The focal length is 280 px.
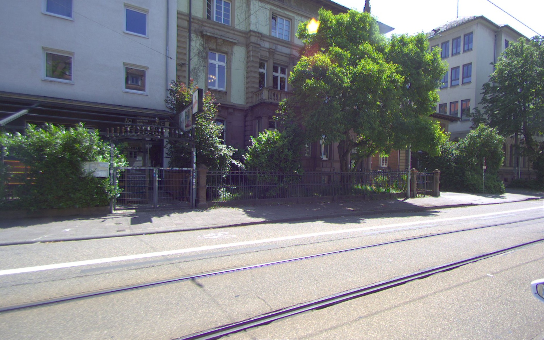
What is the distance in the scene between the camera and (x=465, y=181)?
2233cm

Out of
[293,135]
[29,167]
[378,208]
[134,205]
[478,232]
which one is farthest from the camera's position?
[293,135]

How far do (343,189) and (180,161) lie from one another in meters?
9.07

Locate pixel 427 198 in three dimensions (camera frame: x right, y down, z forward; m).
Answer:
(8.60, 1.44, 15.58)

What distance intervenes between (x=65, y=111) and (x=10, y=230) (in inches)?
237

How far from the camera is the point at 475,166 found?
2320 centimetres

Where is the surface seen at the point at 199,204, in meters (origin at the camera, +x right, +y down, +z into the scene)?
(-2.79, 1.17, 10.39)

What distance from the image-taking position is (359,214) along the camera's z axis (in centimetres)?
1046

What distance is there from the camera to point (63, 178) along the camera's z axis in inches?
319

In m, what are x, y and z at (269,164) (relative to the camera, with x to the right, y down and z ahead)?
(-0.22, -0.31, 12.18)

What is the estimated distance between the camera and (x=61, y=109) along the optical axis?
1290 cm

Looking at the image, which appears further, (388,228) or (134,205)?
(134,205)

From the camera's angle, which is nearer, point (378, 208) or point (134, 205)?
point (134, 205)

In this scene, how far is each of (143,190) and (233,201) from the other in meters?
3.50

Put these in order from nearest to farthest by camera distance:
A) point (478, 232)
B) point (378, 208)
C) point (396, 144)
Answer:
1. point (478, 232)
2. point (378, 208)
3. point (396, 144)

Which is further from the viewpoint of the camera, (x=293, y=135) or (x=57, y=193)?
(x=293, y=135)

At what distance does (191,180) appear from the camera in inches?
403

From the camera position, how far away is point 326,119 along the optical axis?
457 inches

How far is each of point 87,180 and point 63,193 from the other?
0.67m

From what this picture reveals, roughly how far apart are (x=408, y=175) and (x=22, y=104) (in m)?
20.2

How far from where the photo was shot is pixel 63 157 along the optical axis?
792cm

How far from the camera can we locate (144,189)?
10907 millimetres

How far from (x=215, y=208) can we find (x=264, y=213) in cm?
186
